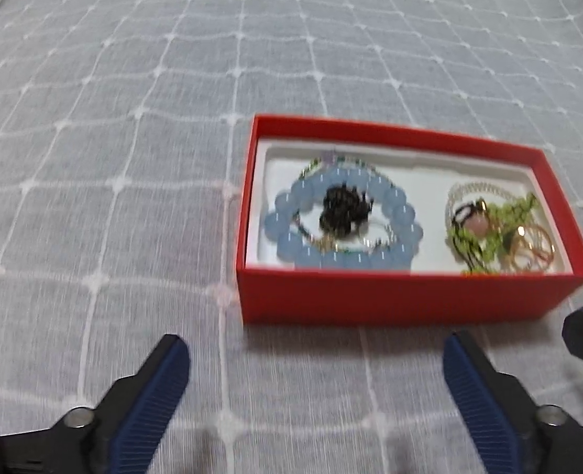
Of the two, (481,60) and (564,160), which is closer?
(564,160)

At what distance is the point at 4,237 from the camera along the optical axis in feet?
0.654

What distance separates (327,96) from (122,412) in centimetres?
28.2

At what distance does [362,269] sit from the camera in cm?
16.6

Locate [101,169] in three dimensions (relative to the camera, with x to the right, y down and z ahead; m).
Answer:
(-0.132, -0.045, 0.238)

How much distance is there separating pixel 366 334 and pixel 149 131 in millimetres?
205

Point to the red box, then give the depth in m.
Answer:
[402,294], 0.160 m

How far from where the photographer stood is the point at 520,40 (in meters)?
0.453

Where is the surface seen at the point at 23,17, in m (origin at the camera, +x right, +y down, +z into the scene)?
(-0.426, -0.334, 0.412)

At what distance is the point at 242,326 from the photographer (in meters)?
0.186

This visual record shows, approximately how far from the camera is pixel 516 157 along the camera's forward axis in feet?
0.673

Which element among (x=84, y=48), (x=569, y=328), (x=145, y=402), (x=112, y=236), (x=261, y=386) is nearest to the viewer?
(x=145, y=402)

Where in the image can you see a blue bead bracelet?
(345, 221)

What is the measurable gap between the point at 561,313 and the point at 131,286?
259mm

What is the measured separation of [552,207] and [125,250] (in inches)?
9.87

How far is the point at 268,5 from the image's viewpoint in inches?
16.35

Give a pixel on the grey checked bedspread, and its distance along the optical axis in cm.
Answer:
(161,84), 29.8 cm

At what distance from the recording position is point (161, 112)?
0.275 meters

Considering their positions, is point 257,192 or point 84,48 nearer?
point 257,192

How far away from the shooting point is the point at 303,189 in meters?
0.188
